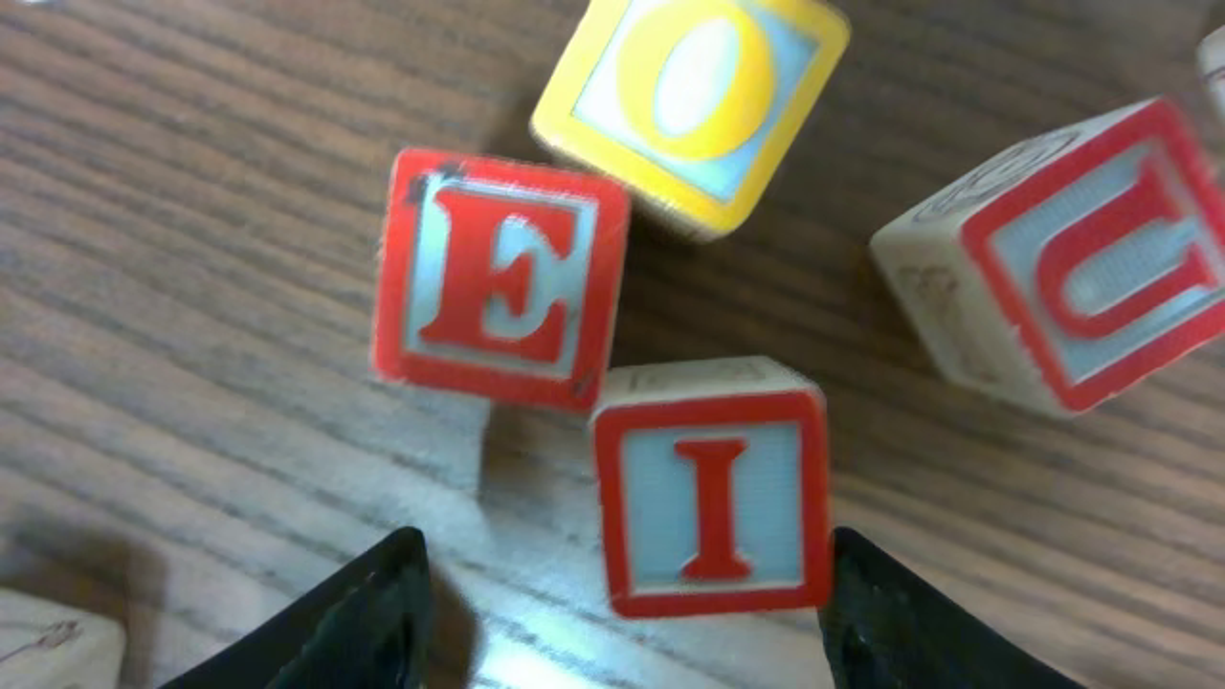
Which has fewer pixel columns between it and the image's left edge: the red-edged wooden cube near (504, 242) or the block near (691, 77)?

The red-edged wooden cube.

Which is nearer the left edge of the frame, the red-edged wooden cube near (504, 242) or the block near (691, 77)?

The red-edged wooden cube.

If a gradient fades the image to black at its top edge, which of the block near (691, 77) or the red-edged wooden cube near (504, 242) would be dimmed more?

The block.

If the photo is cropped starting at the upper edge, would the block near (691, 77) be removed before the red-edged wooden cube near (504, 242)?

Yes.

